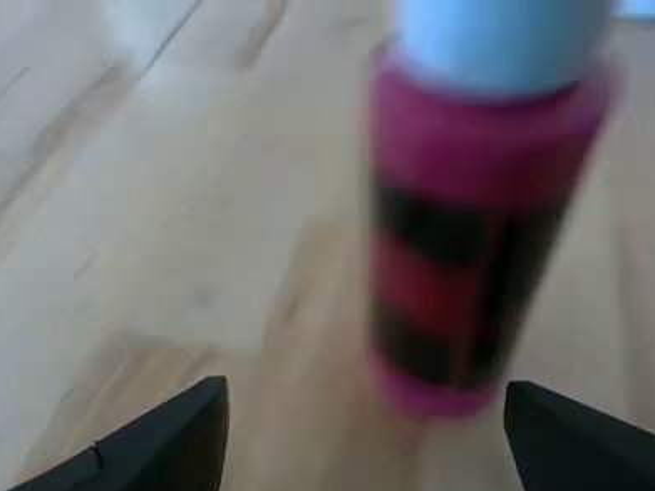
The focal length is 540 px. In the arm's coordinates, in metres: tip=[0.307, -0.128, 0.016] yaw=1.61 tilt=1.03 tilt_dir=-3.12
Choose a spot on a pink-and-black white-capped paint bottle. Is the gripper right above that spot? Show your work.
Pink-and-black white-capped paint bottle: at (491, 77)
Spot straight below the gripper: (363, 435)
Gap right in the image ≈ 0.009 m
Gap up in the image ≈ 0.010 m
Image right, in the arm's axes = (cos(yaw), sin(yaw)) = (cos(1.61), sin(1.61)) = (-0.039, 0.999)
Image up, in the arm's axes = (-sin(yaw), cos(yaw)) = (-0.999, -0.039)
Move = gap right × image right + gap up × image up = 0.009 × (-0.039, 0.999) + 0.010 × (-0.999, -0.039) = (-0.010, 0.009) m
Target = tip + move = (0.307, -0.128) + (-0.010, 0.009) = (0.297, -0.119) m
Distance to move = √((-0.010)² + 0.009²) = 0.013 m
Lined up (within 0.02 m)? 0.013 < 0.02, so yes
